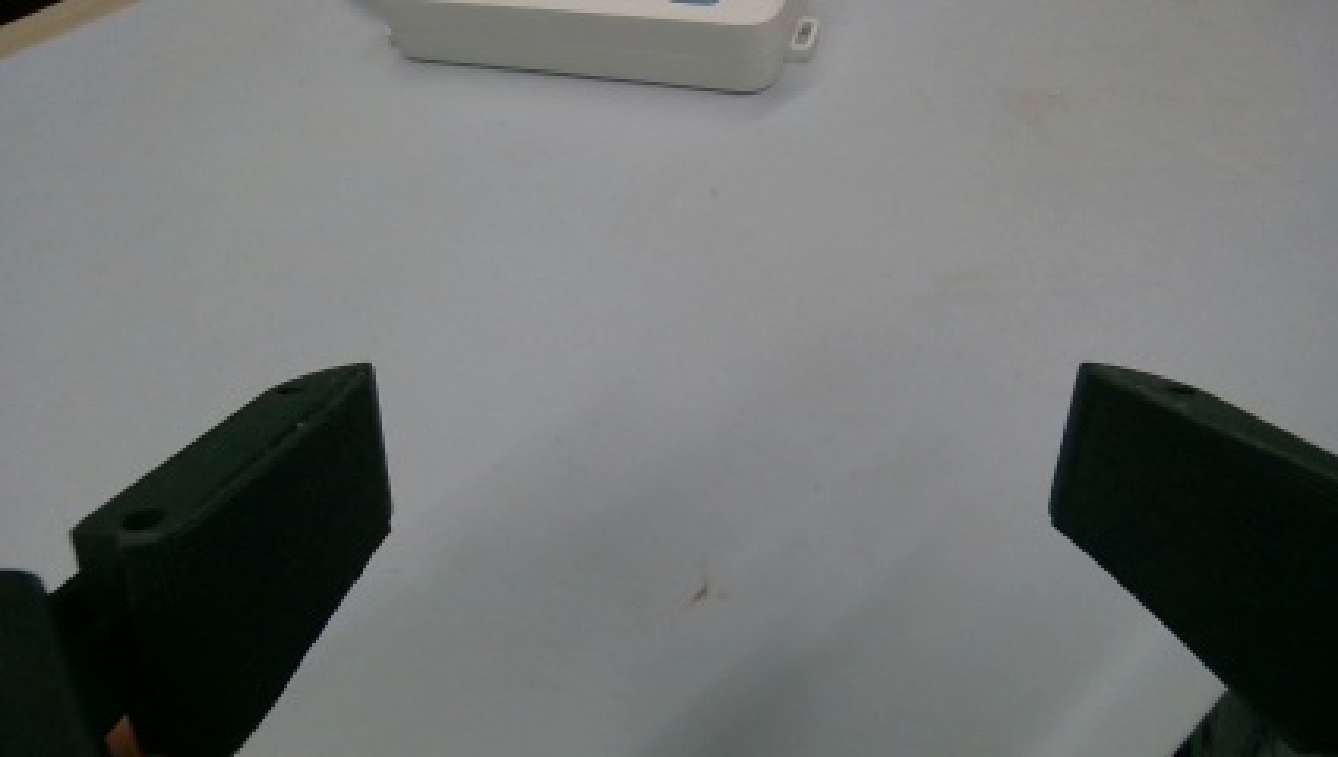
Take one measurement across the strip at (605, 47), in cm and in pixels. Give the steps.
True span: about 17.1 cm
Edge pixels: (396, 47), (815, 47)
Span in pixels = 815 - 396 = 419 px
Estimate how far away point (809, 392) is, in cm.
18.6
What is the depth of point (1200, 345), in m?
0.182
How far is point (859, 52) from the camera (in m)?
0.263
